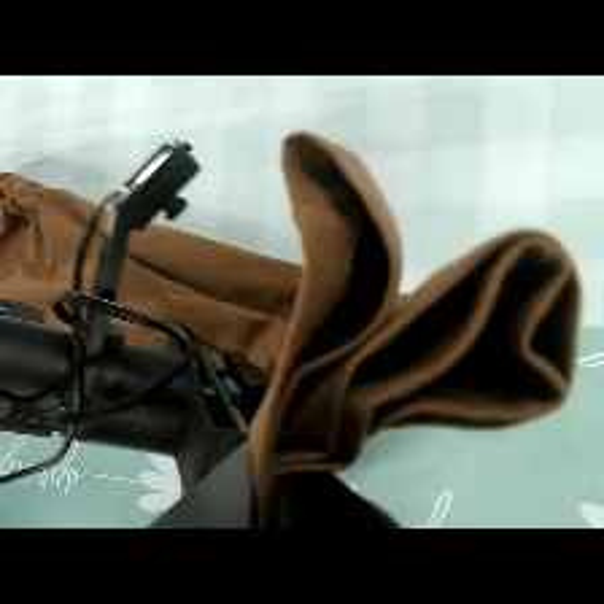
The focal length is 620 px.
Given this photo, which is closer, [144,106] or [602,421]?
[602,421]

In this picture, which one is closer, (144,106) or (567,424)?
(567,424)

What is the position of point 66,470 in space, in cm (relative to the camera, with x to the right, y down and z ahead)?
(-16.5, 11.4, 52.1)

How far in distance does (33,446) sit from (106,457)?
0.237 ft

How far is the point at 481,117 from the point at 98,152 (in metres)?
0.316

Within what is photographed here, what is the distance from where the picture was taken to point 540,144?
0.387 metres

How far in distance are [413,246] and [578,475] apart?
0.569 ft

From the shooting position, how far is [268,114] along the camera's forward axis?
469 millimetres

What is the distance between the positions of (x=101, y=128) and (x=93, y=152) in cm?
2.2

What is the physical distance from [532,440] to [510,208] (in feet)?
0.477

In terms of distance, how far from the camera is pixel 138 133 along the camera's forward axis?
20.51 inches

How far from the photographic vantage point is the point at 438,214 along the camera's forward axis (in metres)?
0.409

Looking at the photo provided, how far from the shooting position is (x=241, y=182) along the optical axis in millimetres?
475

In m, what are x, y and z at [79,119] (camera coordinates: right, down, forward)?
(-0.162, -0.192, 0.550)

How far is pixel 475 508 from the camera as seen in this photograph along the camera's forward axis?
0.393 meters

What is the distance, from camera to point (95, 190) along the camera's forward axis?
1.762ft

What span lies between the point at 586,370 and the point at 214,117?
12.79 inches

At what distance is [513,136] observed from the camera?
39.4 centimetres

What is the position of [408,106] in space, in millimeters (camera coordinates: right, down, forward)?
(100, -158, 425)

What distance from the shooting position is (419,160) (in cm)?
41.7
